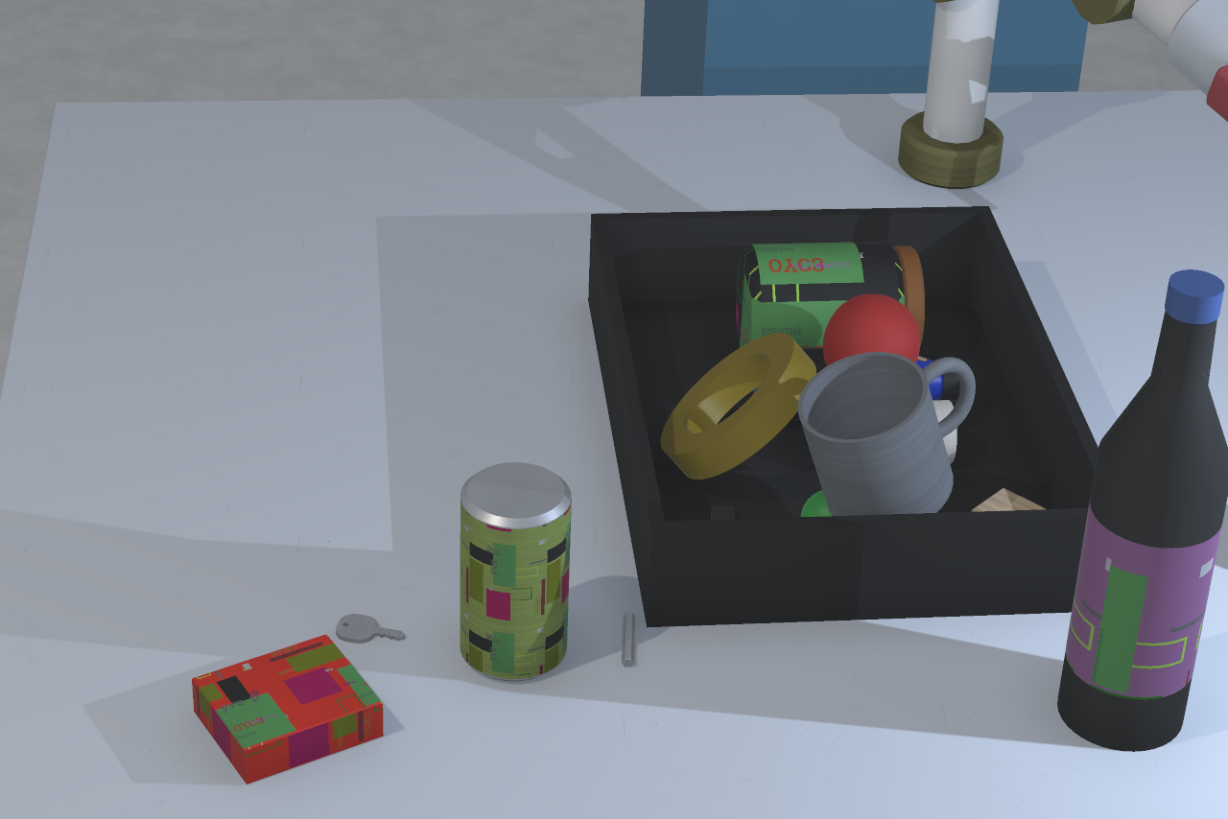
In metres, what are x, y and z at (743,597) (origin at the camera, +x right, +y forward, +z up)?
(0.081, 1.644, -0.118)

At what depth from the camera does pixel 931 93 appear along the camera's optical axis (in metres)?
2.136

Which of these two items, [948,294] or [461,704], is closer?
[461,704]

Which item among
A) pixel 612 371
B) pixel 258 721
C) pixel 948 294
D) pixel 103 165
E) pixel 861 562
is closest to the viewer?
pixel 258 721

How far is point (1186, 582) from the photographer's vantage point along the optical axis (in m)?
1.500

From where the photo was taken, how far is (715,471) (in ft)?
5.682

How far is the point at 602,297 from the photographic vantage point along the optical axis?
6.157ft

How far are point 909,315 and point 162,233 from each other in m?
0.618

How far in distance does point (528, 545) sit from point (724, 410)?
30.4cm

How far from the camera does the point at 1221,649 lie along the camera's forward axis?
5.415 ft

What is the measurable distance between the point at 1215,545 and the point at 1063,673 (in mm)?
136

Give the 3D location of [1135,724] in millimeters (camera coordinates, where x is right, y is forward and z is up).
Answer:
(308, 1553, -186)

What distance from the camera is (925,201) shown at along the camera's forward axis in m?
2.131

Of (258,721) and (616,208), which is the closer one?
(258,721)

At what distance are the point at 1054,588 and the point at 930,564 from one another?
3.37 inches

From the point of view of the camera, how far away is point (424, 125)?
221.5cm

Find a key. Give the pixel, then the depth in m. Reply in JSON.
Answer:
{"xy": [364, 629], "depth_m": 1.633}

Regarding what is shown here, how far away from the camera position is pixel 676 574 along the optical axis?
1629mm
